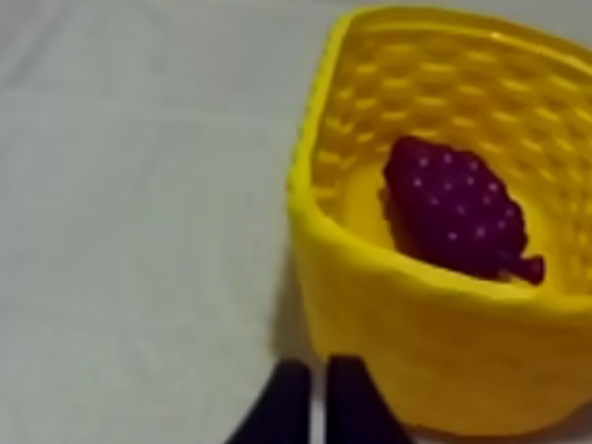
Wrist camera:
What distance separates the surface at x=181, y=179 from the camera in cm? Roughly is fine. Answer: 43 centimeters
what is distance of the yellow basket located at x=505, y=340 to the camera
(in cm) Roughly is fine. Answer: 25 centimeters
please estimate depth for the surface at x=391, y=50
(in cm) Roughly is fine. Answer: 40 centimeters
